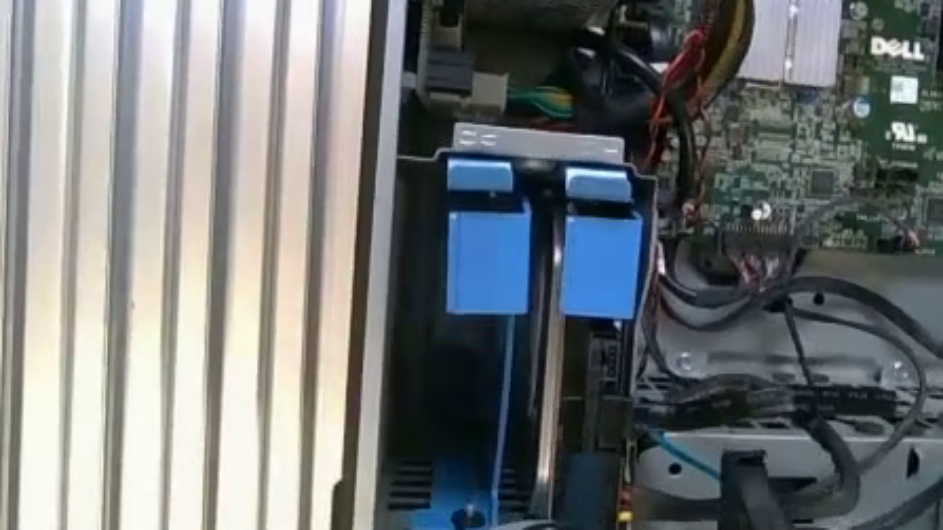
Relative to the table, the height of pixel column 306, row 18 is 0 centimetres.
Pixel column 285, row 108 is 0 centimetres above the table.
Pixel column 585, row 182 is 17 centimetres above the table.
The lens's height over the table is 38 centimetres.
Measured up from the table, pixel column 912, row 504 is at 12 centimetres.
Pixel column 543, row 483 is 15 centimetres above the table.
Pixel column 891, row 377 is 3 centimetres above the table.
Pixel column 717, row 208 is 4 centimetres above the table.
